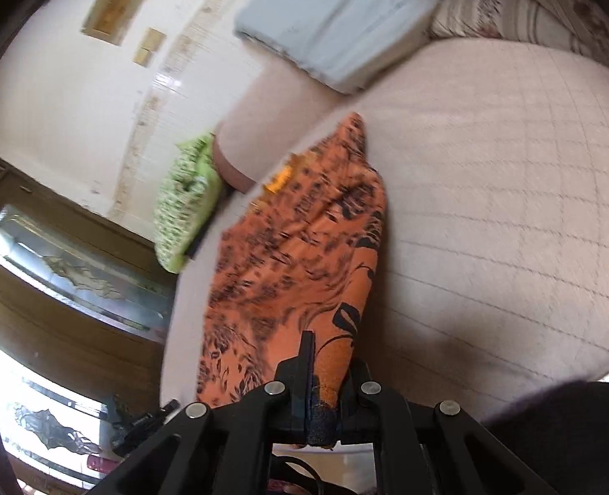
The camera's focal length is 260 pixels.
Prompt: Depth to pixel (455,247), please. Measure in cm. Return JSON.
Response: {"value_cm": 18.6}

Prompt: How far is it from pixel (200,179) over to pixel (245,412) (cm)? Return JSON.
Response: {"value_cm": 80.5}

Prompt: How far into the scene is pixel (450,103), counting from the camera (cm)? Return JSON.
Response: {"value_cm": 25.9}

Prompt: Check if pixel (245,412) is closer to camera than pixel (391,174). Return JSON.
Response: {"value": true}

